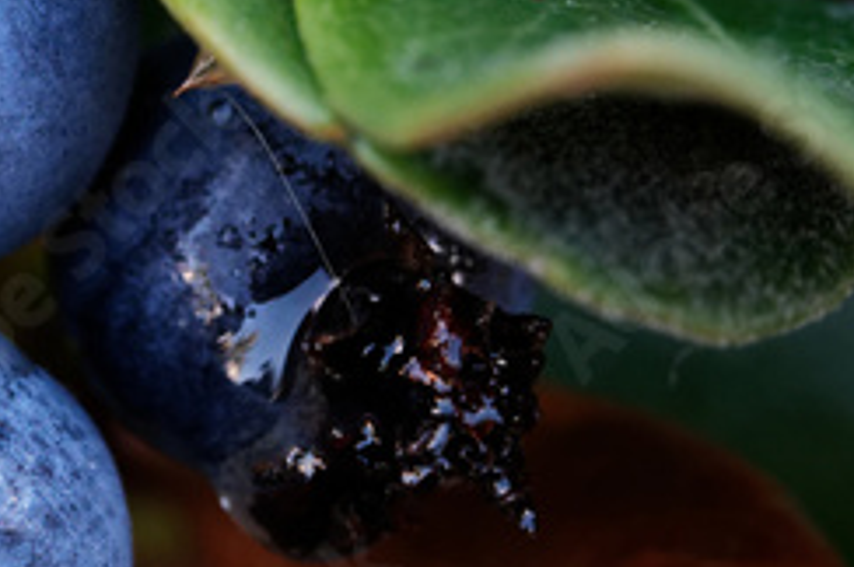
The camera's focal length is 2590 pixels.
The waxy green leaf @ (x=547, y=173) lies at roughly 1.6 inches from the camera.
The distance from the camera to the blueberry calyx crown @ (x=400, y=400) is 1.9 inches.
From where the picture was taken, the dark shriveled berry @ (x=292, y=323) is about 1.9 inches away.
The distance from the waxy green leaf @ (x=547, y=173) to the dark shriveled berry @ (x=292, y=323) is 0.3 inches.
